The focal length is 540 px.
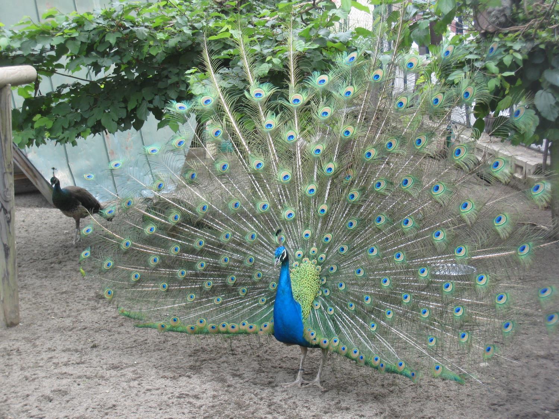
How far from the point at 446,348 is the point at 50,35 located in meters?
4.92

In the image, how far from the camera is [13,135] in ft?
21.4

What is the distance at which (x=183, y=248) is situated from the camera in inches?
170

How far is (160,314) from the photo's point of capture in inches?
173

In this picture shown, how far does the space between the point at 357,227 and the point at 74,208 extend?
15.1ft

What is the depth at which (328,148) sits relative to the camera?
410cm

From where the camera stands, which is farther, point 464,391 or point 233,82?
point 233,82

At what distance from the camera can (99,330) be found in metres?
5.06

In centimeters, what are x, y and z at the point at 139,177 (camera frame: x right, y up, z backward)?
(-119, 28, -457)

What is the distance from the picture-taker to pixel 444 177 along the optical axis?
3826 mm

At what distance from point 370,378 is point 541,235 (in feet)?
5.55

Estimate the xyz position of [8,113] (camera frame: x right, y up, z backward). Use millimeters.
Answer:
(-2272, 803, -4496)

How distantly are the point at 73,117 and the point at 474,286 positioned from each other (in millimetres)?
4659

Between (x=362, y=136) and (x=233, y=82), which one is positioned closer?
(x=362, y=136)

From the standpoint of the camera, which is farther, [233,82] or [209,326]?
[233,82]

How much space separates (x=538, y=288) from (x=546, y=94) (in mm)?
1462

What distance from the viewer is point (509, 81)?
4.58 meters

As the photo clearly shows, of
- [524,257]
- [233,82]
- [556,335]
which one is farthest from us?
[233,82]

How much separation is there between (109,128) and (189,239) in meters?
2.31

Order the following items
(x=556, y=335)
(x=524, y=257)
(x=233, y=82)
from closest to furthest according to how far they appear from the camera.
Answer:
(x=524, y=257), (x=556, y=335), (x=233, y=82)

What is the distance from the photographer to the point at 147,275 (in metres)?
4.36

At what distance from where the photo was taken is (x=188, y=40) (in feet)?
18.9

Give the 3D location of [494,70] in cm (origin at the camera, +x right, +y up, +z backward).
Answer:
(164, 106, -409)
